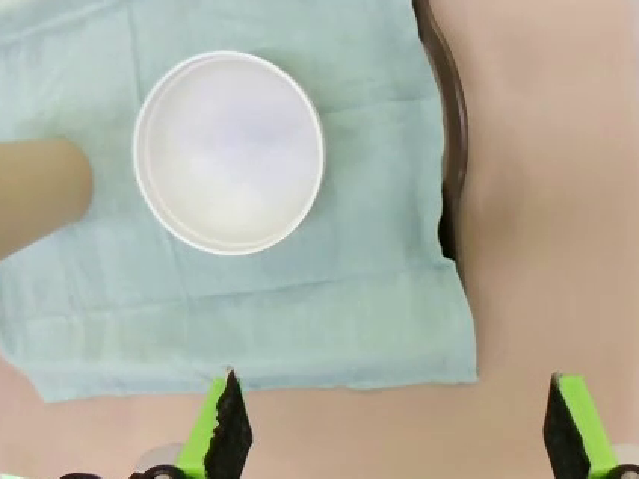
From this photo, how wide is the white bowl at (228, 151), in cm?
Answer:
About 11.4 centimeters.
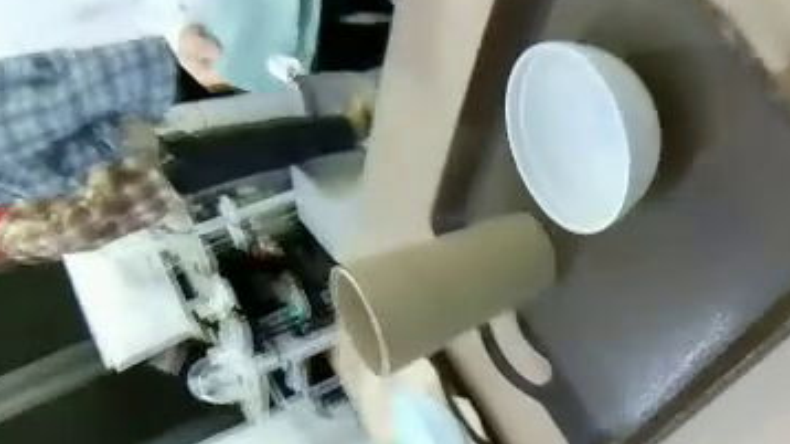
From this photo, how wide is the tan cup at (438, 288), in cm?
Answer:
About 7.2 centimeters.
